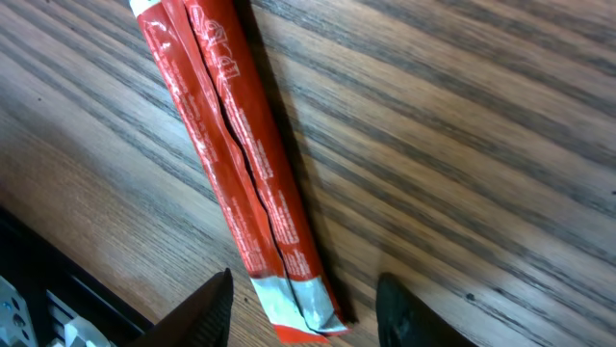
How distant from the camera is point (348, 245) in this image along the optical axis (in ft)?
0.316

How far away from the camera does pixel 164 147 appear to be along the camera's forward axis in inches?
4.52

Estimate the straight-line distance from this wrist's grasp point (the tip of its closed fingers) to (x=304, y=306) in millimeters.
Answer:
10

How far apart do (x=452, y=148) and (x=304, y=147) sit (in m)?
0.039

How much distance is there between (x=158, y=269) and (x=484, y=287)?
0.453ft

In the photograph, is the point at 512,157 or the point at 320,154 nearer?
the point at 512,157

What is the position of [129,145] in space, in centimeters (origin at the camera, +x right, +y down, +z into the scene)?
(-7.0, -1.1, 12.3)

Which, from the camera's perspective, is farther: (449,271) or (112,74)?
(112,74)

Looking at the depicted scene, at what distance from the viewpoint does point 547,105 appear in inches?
2.45

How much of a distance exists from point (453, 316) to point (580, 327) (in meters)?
0.029

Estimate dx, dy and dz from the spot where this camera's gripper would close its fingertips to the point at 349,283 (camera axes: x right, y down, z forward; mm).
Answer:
(15, 2, 8)

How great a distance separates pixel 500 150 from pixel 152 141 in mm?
111

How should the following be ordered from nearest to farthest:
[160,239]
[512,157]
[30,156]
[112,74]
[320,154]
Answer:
[512,157] < [320,154] < [112,74] < [160,239] < [30,156]

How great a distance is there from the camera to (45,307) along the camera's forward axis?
17.3cm

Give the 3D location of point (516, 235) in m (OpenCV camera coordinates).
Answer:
(0.051, 0.015, 0.074)

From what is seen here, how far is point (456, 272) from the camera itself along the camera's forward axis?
85 mm

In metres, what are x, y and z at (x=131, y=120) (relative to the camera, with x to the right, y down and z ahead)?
(-0.065, -0.020, 0.117)

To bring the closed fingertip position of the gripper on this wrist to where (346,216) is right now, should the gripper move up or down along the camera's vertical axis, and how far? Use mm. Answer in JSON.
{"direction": "up", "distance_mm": 22}

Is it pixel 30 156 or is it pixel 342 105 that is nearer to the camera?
pixel 342 105

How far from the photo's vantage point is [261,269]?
9.9cm

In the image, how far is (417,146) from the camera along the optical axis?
76 millimetres

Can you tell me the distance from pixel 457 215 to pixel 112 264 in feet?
0.575

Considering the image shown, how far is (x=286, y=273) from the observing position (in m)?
0.098

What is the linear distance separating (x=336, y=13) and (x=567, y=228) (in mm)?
71

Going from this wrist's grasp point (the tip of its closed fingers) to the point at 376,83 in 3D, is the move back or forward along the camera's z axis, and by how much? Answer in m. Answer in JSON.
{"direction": "back", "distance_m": 0.020}

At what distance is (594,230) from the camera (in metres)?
0.067

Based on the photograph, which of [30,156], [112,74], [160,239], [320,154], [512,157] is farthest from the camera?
[30,156]
